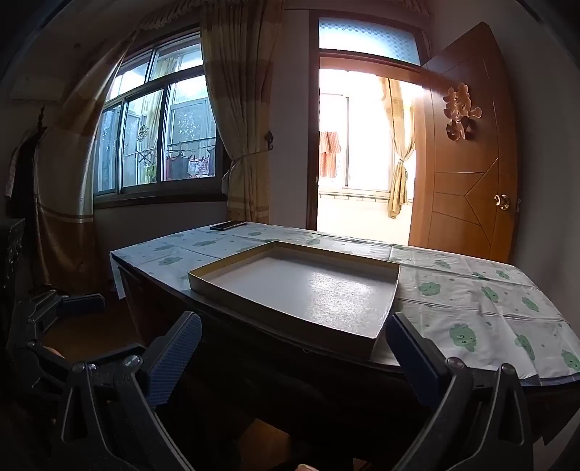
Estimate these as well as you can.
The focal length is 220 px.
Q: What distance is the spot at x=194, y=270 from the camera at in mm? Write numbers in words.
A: three hundred fifty-three millimetres
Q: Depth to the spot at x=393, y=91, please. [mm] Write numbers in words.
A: two thousand three hundred twenty millimetres
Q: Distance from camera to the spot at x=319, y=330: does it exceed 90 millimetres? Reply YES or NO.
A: YES
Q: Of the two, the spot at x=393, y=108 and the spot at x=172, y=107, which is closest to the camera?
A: the spot at x=172, y=107
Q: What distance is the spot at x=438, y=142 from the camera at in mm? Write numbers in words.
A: one thousand twenty-two millimetres
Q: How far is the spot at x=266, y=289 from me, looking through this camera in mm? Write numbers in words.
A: three hundred sixty millimetres
